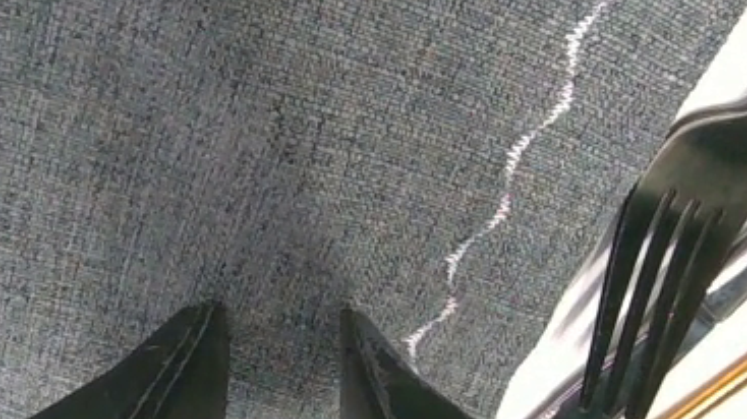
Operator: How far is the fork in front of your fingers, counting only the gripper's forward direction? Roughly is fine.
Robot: 16 mm
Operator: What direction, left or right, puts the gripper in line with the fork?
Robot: right
